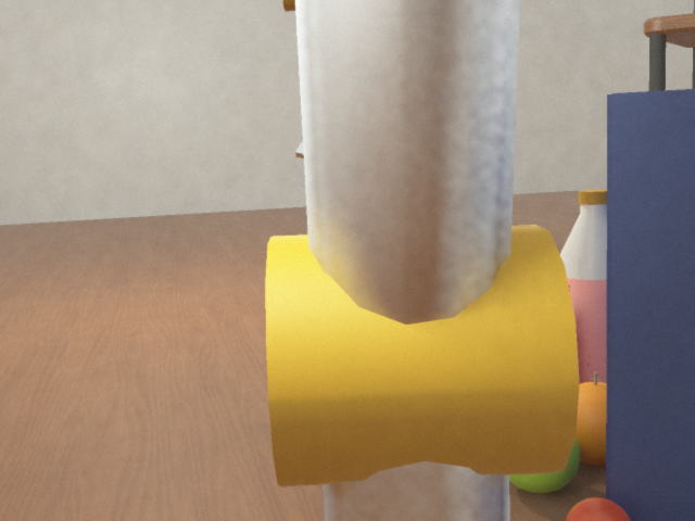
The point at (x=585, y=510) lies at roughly 54.5 centimeters from the camera.
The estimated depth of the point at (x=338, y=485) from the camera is 36.3 centimeters.
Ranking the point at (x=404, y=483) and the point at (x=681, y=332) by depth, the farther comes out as the point at (x=681, y=332).
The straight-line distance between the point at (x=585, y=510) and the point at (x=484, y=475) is 22.3 centimeters.
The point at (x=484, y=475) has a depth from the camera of 35.5 centimeters.
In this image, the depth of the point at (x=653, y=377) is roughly 54.5 centimeters.
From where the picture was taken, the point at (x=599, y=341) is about 86.1 centimeters away.
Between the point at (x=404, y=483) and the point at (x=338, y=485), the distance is 3.2 centimeters.
